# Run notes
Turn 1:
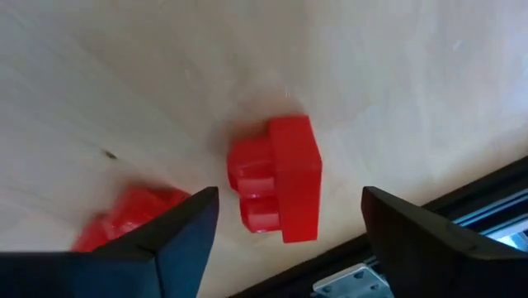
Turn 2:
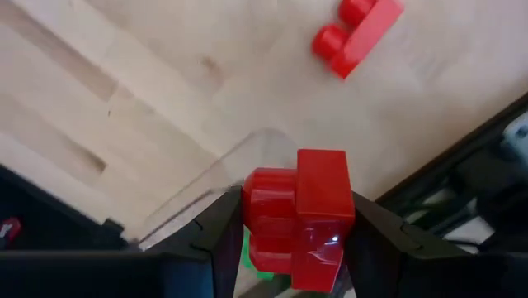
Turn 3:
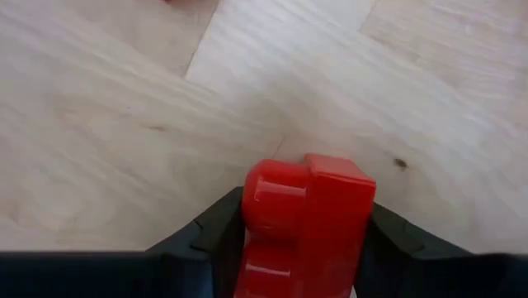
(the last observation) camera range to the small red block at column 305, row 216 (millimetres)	80
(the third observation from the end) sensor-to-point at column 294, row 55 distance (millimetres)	110
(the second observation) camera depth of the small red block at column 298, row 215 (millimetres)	83
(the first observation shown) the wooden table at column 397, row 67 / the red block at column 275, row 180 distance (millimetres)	78
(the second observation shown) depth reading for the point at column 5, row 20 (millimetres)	237
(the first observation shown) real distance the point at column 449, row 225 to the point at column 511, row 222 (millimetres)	218
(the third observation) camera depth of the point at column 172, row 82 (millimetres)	108
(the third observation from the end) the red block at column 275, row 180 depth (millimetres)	114
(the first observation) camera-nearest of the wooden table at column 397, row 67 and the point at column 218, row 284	wooden table at column 397, row 67
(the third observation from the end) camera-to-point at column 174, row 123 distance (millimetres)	120
